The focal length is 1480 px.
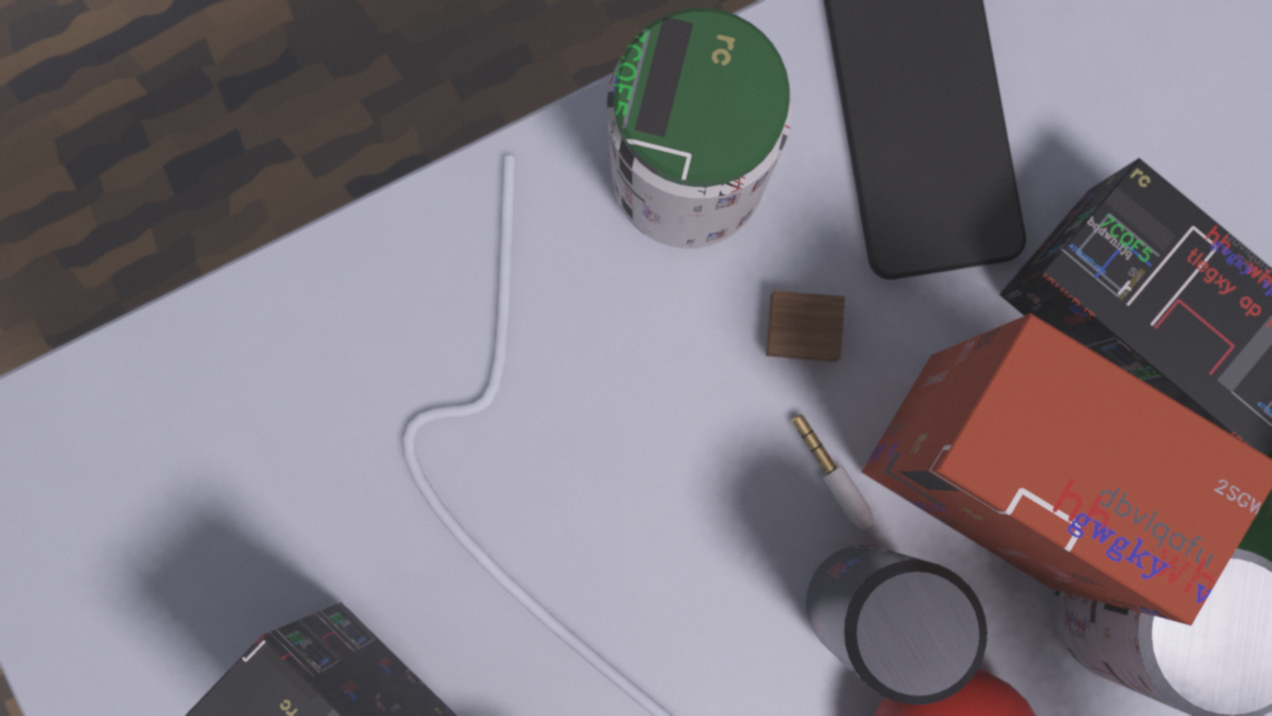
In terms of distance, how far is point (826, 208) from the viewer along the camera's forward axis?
692mm

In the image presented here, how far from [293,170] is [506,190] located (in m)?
0.899

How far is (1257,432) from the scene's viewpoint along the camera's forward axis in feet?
2.002

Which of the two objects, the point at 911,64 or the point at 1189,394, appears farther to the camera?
the point at 911,64

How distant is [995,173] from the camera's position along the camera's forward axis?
685mm

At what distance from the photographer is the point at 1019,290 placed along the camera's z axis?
2.156 feet

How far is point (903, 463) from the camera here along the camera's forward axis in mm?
580

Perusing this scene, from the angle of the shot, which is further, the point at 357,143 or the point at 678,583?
the point at 357,143

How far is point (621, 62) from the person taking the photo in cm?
54.6

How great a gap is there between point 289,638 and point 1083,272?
35.2 centimetres

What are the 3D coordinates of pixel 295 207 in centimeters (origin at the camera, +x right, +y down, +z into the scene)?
(-35.1, -15.5, 152.6)

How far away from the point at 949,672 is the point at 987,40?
30.6 centimetres

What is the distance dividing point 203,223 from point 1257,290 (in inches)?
45.50

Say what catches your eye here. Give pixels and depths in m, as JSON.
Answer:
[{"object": "plug", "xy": [836, 478], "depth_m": 0.671}, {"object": "block", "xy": [805, 326], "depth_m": 0.669}]

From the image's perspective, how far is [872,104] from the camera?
0.687 metres

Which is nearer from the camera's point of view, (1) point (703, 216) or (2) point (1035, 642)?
(1) point (703, 216)

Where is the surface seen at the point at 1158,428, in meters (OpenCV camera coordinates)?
(0.180, 0.024, 0.508)

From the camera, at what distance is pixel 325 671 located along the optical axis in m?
0.560
